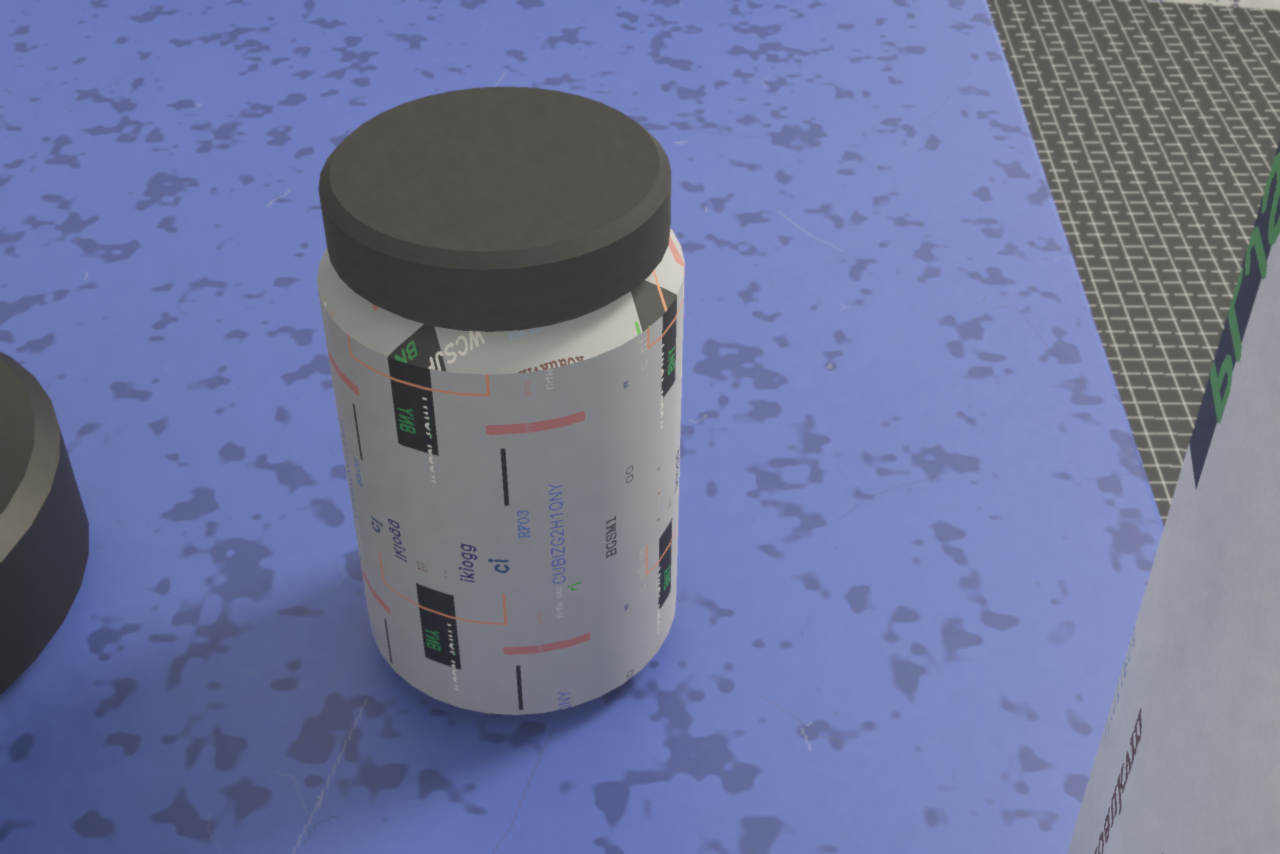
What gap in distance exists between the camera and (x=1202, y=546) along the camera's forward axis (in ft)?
0.626

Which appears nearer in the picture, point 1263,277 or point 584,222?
point 1263,277

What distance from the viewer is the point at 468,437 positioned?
25.1cm

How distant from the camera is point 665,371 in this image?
264mm

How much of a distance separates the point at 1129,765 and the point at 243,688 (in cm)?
17.3

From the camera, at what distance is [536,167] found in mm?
253

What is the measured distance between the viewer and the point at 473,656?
28.5cm

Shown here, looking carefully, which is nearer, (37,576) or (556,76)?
(37,576)

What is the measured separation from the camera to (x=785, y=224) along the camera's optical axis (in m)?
0.443

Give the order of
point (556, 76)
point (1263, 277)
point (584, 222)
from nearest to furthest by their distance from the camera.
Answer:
point (1263, 277) < point (584, 222) < point (556, 76)

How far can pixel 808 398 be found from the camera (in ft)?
1.246

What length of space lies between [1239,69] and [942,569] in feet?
6.154

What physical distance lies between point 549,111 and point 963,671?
0.456 feet

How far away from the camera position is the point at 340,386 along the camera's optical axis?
0.865ft

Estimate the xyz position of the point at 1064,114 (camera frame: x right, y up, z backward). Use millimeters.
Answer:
(525, 386, -1900)

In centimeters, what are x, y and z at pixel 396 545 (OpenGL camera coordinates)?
(-4.4, -2.1, -27.5)

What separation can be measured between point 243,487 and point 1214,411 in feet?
0.753
